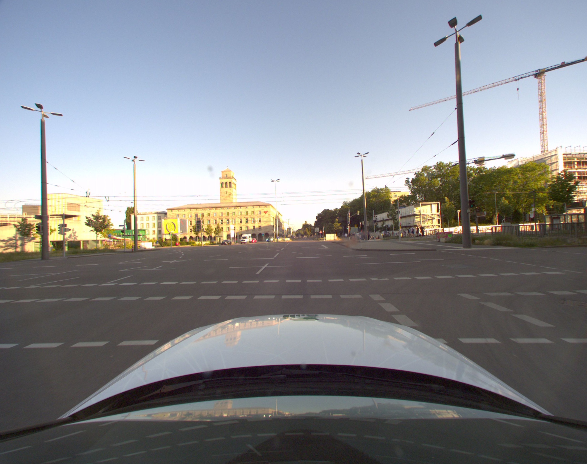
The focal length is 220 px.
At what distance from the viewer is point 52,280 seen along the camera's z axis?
895 centimetres

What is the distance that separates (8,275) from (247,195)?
62.9 feet

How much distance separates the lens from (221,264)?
1191 cm

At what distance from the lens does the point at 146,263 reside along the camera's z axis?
13750 millimetres

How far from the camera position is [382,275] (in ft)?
24.4

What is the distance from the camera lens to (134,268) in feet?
37.3

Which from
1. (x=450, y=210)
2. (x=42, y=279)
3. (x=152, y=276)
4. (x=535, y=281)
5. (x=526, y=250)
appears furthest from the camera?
(x=450, y=210)

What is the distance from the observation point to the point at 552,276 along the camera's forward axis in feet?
21.3

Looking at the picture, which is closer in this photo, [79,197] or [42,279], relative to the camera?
[42,279]

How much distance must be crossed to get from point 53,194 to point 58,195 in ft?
6.07

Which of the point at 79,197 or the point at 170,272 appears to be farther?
the point at 79,197

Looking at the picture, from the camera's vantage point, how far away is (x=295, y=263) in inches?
432

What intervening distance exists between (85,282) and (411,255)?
14.9 m

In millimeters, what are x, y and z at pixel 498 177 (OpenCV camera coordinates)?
(51868, -13705, 56850)

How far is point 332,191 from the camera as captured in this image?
27428mm

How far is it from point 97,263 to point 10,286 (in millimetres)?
7975

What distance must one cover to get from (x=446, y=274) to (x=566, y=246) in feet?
44.0

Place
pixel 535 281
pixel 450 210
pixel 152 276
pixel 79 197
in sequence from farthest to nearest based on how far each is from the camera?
pixel 79 197 → pixel 450 210 → pixel 152 276 → pixel 535 281

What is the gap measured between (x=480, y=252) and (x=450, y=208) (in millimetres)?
29179

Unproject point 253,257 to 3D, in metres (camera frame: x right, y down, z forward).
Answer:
(-3.03, 1.78, 15.07)

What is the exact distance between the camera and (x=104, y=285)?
24.1ft

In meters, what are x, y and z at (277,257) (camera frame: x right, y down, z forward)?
(-1.26, 1.72, 14.20)

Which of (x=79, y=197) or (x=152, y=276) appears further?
(x=79, y=197)
